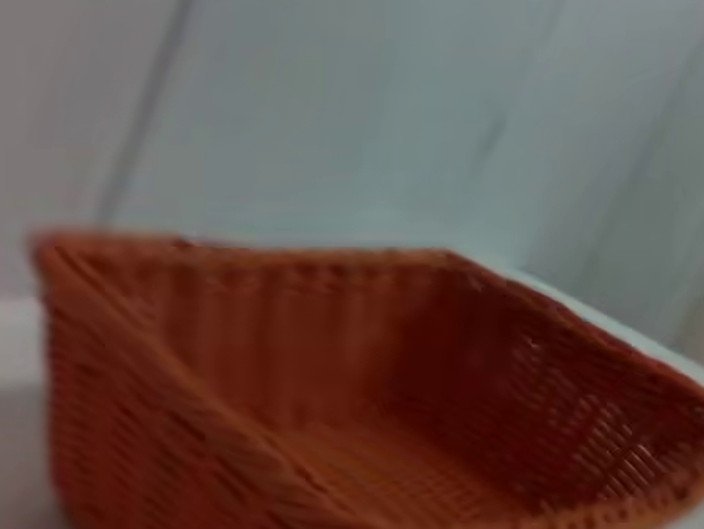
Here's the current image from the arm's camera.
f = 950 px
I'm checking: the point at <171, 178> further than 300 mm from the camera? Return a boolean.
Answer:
true
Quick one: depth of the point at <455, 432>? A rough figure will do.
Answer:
579 mm
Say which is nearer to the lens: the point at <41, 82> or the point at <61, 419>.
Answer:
the point at <61, 419>
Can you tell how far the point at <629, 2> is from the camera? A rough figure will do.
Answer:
833 mm
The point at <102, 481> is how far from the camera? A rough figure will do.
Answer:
358 mm
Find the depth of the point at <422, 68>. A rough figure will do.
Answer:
688 mm
